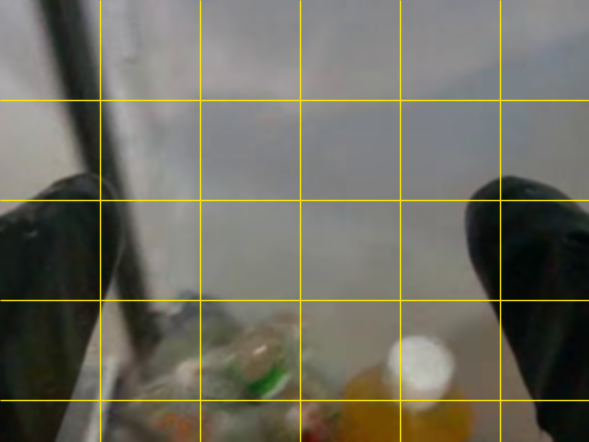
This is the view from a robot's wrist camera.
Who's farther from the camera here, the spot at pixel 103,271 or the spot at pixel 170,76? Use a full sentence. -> Of the two, the spot at pixel 103,271 and the spot at pixel 170,76, the farther is the spot at pixel 170,76.
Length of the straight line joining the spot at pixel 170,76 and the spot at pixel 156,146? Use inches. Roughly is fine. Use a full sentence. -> The estimated distance from the spot at pixel 156,146 to the spot at pixel 170,76 is 2 inches.
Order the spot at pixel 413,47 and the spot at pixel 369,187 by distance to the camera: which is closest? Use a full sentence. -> Of the spot at pixel 413,47 and the spot at pixel 369,187, the shallower in depth is the spot at pixel 413,47.
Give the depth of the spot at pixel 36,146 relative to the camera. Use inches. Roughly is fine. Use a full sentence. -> The spot at pixel 36,146 sits 14 inches from the camera.
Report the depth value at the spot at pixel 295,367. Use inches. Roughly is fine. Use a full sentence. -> Seen from the camera, the spot at pixel 295,367 lies at a depth of 16 inches.
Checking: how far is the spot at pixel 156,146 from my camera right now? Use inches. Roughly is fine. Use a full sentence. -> In this image, the depth of the spot at pixel 156,146 is roughly 13 inches.
